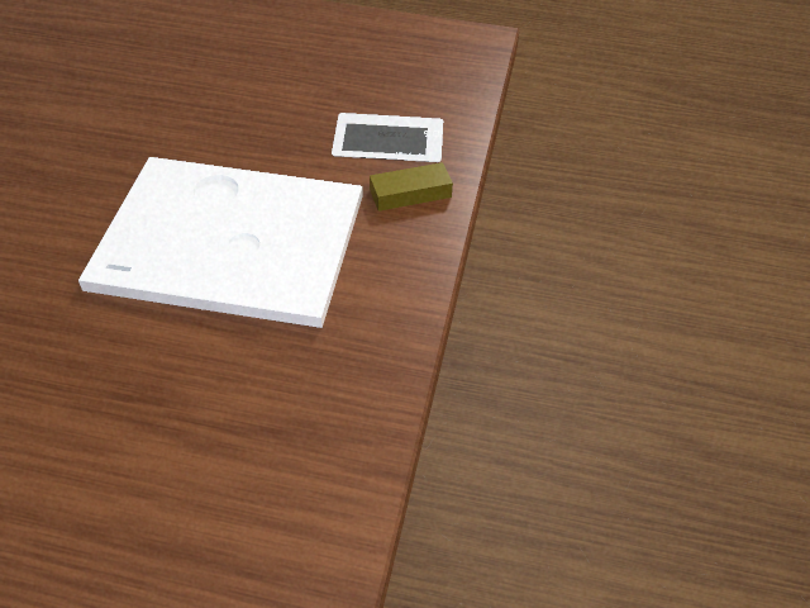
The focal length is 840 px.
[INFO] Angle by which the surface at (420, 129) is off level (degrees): 0
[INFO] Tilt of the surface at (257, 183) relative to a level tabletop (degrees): 0
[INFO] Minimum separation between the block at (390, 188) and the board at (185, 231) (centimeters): 0.7
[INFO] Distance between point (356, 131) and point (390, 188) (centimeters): 8.8
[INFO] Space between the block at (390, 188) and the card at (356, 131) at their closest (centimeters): 1.7
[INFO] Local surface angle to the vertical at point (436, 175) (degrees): 90
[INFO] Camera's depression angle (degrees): 50
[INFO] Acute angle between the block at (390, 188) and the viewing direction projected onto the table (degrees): 72
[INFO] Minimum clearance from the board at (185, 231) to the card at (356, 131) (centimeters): 4.1
